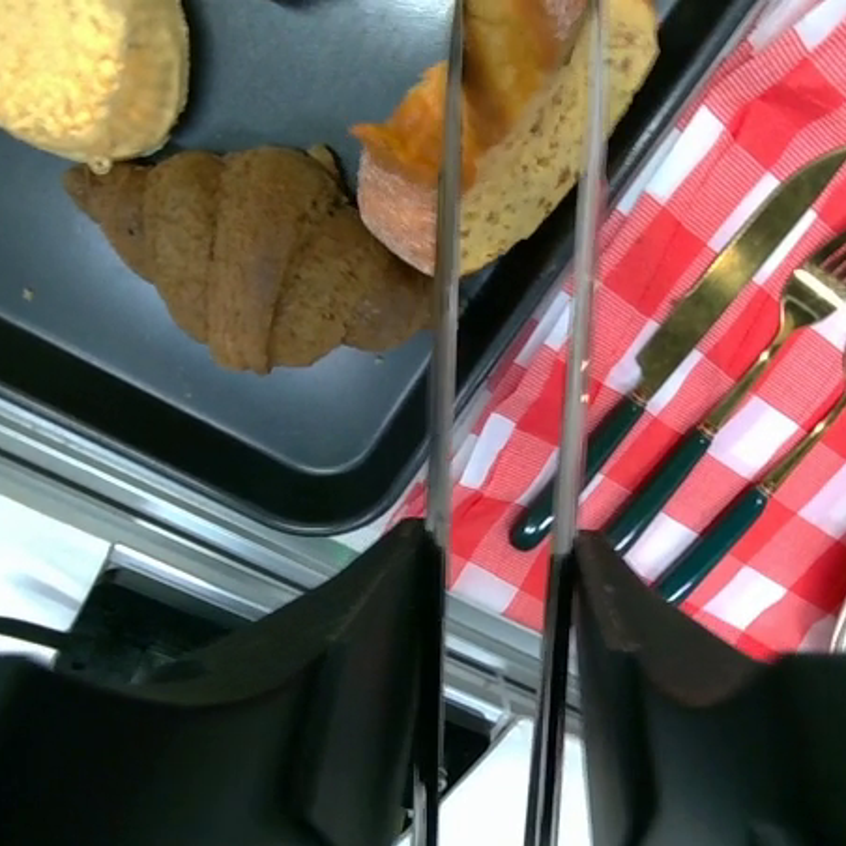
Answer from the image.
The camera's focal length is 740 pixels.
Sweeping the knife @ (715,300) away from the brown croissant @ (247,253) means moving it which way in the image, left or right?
Right.
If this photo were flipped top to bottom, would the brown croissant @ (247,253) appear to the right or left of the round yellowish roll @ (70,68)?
Right.
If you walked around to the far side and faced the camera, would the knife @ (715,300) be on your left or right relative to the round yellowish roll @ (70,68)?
Left.
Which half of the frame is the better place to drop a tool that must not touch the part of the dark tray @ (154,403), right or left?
Right.
